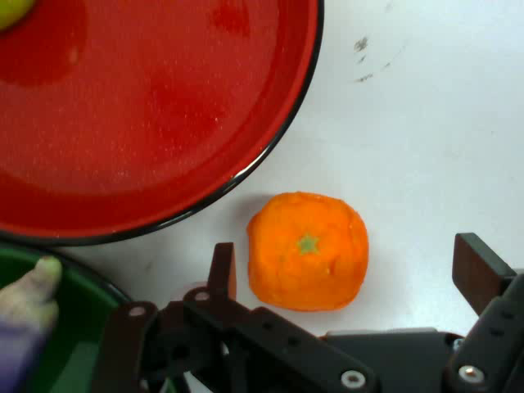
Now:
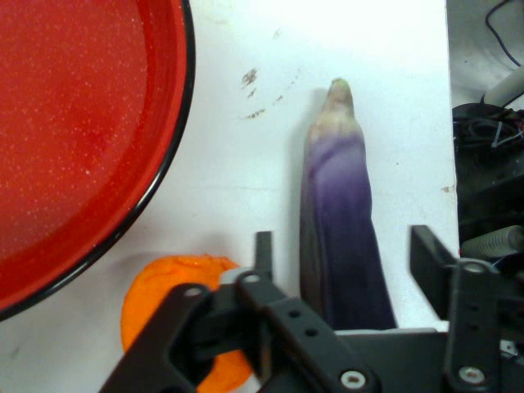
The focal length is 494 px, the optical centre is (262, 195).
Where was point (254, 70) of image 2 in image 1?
[365, 39]
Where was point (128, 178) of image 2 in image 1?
[255, 125]
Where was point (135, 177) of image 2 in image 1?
[263, 123]
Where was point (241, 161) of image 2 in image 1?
[349, 120]
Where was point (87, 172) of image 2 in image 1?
[215, 119]
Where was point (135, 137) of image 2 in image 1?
[258, 91]
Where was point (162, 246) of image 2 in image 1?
[275, 189]
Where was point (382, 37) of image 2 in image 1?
[485, 16]
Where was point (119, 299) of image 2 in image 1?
[237, 230]
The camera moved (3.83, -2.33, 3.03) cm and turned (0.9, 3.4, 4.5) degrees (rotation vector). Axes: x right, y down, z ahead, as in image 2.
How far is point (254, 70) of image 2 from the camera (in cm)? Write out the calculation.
In image 1: (365, 39)
Lens distortion: small
Corrected for the turn = (365, 39) rotated by (-0.9, -3.4, -4.5) degrees = (322, 43)
Disparity in x = 322 - 254 = 68 px
Pixels from centre = 322 - 262 = 60 px
Depth = (focal length * move right - pixels from centre * move ahead) / disparity = (494 * 3.83 - 60 * 3.03) / 68 = (1892.02 - 181.8) / 68 = 1710.22 / 68 = 25.2 cm
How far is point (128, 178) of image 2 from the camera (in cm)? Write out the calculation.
In image 1: (255, 125)
Lens distortion: small
Corrected for the turn = (255, 125) rotated by (-0.9, -3.4, -4.5) degrees = (221, 135)
Disparity in x = 221 - 128 = 93 px
Pixels from centre = 221 - 262 = -41 px
Depth = (focal length * move right - pixels from centre * move ahead) / disparity = (494 * 3.83 - (-41) * 3.03) / 93 = (1892.02 - (-124.23)) / 93 = 2016.25 / 93 = 21.7 cm
